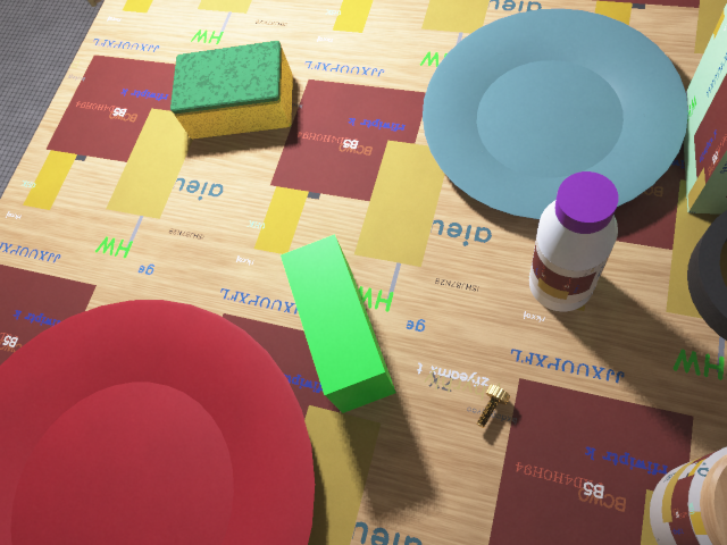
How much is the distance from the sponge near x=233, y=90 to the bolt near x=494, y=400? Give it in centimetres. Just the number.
30
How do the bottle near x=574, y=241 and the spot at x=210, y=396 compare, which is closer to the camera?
bottle near x=574, y=241
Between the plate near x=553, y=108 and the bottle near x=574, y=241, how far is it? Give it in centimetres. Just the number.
18
